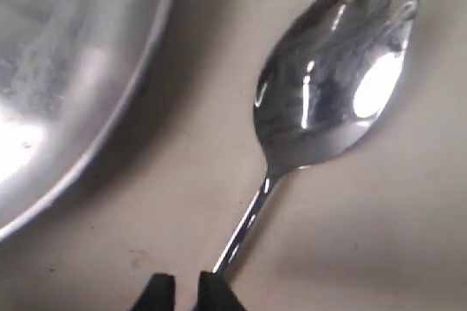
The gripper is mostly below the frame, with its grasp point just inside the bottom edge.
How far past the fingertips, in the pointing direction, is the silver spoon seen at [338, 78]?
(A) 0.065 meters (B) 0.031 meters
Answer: B
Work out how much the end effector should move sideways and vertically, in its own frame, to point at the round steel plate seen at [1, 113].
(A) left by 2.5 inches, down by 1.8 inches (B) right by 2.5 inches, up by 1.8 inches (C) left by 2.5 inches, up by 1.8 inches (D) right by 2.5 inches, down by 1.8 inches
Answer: C
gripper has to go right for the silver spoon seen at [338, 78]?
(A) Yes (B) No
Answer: A
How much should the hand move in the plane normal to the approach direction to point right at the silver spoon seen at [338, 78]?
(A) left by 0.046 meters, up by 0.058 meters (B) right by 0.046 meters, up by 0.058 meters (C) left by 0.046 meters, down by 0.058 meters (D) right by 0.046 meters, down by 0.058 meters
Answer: B
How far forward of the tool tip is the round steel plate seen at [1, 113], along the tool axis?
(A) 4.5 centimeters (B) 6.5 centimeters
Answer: A
